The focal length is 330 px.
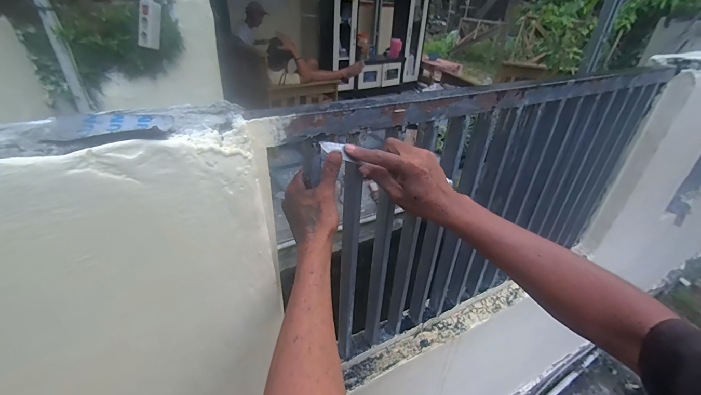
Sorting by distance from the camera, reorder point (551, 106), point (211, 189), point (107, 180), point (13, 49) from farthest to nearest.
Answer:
point (13, 49)
point (551, 106)
point (211, 189)
point (107, 180)

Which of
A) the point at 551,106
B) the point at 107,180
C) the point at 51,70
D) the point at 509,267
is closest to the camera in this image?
the point at 107,180

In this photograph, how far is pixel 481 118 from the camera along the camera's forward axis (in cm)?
56.9

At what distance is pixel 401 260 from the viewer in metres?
0.667

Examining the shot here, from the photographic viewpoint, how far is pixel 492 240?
15.91 inches

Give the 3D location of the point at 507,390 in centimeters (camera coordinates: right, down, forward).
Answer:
(75.1, 92.2, 155.8)

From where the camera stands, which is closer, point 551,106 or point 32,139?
point 32,139

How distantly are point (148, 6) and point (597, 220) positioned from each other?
1.624 meters

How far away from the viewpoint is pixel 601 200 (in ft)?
3.320

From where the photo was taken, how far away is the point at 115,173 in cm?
26.6

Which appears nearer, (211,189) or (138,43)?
(211,189)

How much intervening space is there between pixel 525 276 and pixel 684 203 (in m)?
1.523

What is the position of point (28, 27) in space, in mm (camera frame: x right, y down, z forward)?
(-1017, -538, 1031)

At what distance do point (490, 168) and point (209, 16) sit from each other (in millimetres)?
1129

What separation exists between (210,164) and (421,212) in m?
0.263

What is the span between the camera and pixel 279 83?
2630 millimetres

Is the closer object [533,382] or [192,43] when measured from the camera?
[192,43]

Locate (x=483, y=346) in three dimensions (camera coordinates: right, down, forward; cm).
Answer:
(66.2, 74.2, 162.6)

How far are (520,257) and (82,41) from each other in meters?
1.381

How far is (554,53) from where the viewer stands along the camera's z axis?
7.781 feet

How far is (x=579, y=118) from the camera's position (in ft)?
2.350

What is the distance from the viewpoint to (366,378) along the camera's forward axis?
28.36 inches

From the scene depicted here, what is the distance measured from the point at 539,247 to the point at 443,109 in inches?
9.09
